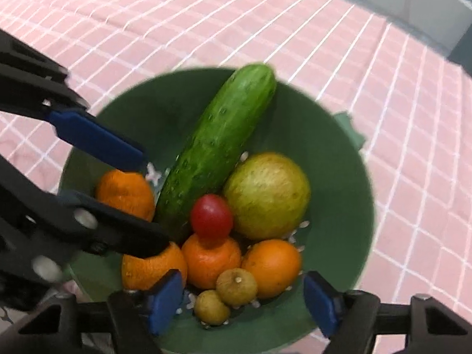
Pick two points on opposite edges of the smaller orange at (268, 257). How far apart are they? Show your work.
Physical size ~ 3.5 cm
Opposite edges: (260, 241), (285, 288)
Size in the image = sqrt((285 - 260)**2 + (288 - 241)**2) = 53 px
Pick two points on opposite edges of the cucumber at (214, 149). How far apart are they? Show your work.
Physical size ~ 3.5 cm
Opposite edges: (191, 136), (237, 162)
Size in the image = sqrt((237 - 191)**2 + (162 - 136)**2) = 53 px
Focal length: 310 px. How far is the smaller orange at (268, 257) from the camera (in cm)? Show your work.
Depth = focal length * physical size / size in the image = 310 * 3.5 / 53 = 20.5 cm
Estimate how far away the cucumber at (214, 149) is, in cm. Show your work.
Depth = focal length * physical size / size in the image = 310 * 3.5 / 53 = 20.5 cm
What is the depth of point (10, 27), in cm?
31.6
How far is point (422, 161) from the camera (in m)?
0.292
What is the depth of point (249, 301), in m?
0.185
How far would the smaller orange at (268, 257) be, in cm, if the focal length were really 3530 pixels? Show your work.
Depth = focal length * physical size / size in the image = 3530 * 3.5 / 53 = 233.1 cm
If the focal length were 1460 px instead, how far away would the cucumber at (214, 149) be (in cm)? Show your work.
Depth = focal length * physical size / size in the image = 1460 * 3.5 / 53 = 96.4 cm
